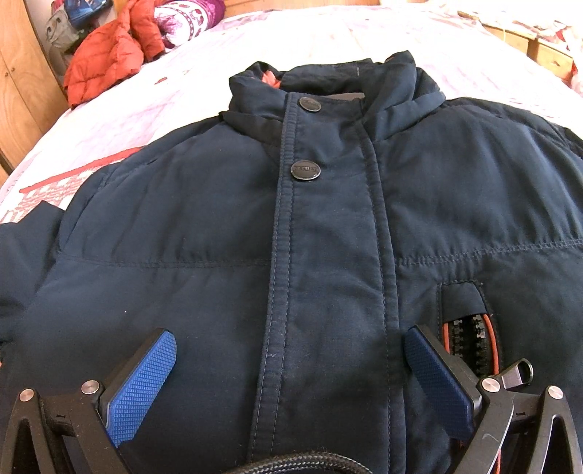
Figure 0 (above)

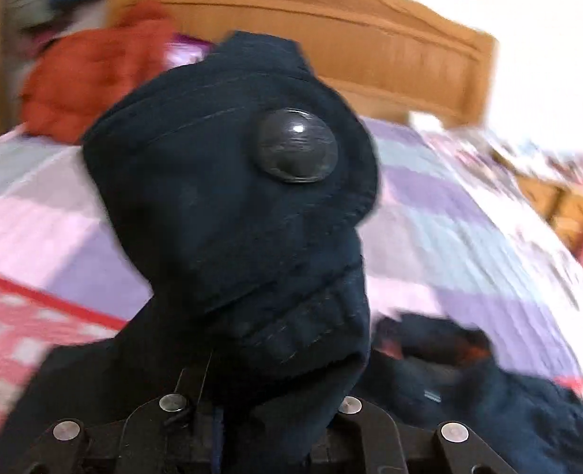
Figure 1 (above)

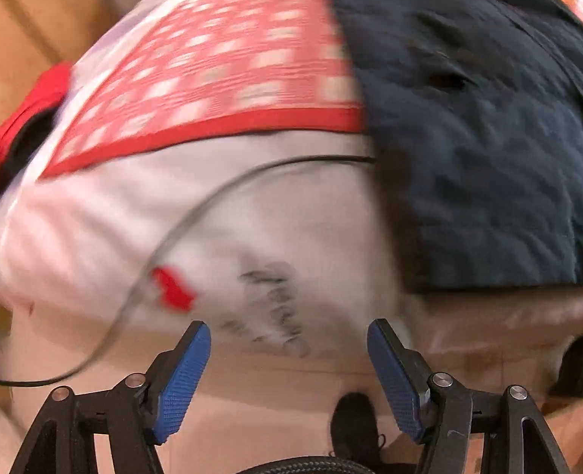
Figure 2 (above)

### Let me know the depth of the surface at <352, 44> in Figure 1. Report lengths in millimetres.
1148 mm

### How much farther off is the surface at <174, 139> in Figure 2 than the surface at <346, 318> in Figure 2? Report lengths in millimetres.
67 mm

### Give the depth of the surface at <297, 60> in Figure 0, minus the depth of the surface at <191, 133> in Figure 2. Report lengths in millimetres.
134 mm

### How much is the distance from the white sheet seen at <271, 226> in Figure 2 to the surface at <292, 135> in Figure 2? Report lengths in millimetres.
77 mm

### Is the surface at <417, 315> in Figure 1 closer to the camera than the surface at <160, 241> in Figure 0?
no

